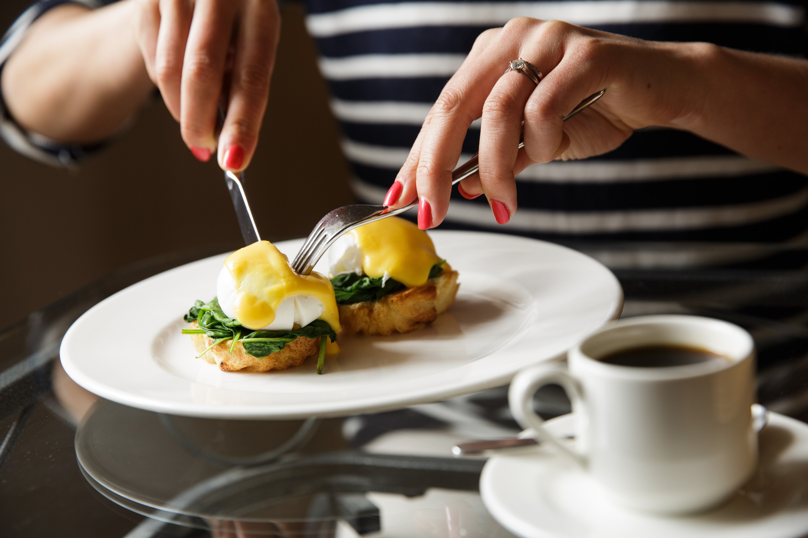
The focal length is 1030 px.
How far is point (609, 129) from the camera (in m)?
0.660
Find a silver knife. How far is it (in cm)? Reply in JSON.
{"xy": [239, 198], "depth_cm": 62.4}
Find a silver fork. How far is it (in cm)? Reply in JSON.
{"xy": [376, 213], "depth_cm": 55.1}
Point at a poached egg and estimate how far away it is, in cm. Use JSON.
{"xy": [272, 291], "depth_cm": 51.5}
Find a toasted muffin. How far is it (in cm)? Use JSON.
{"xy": [251, 361], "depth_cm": 52.7}
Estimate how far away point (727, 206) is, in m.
0.828
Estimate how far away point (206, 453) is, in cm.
46.1
